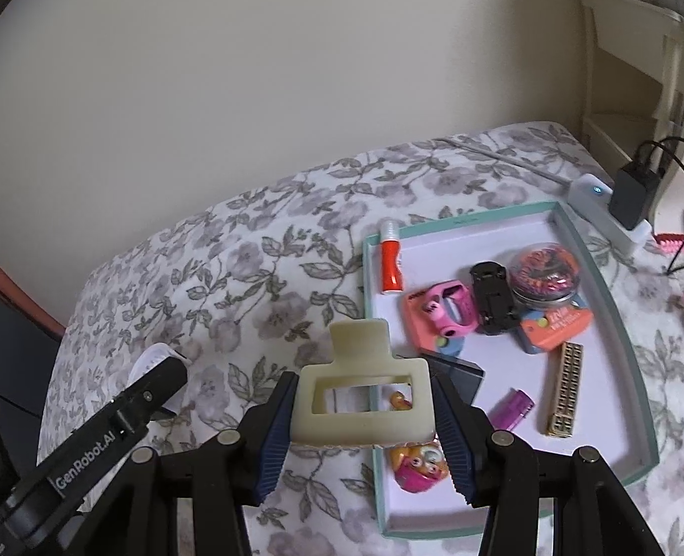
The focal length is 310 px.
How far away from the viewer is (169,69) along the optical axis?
37.7 centimetres

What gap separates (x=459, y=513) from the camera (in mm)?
169

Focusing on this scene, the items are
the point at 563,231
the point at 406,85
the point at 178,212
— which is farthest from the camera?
the point at 178,212

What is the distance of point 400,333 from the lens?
280mm

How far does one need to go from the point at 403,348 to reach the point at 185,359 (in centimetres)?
28.4

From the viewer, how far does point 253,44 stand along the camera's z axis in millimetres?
363

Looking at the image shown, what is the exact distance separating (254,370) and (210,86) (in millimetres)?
454

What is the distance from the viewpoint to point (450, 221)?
1.008 feet

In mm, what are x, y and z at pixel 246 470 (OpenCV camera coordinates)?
(-26, 49, 65)

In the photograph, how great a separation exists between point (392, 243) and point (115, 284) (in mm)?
656

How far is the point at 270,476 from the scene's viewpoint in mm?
69

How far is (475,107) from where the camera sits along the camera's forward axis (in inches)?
16.76

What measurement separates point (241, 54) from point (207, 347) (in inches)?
17.44

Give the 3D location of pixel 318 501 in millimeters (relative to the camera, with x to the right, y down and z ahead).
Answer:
(-24, 191, 213)

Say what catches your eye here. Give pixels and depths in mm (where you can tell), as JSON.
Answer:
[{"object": "round tin", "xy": [545, 268], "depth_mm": 223}, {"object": "pink toy", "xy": [444, 312], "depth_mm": 224}, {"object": "teal-rimmed tray", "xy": [601, 290], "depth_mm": 208}, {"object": "gold bar", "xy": [566, 390], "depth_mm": 180}, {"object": "black toy car", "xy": [492, 298], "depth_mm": 239}, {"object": "black charger", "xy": [632, 193]}]

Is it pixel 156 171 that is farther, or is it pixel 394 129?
pixel 156 171

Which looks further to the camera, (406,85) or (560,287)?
(406,85)

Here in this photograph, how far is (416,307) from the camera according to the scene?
267 mm
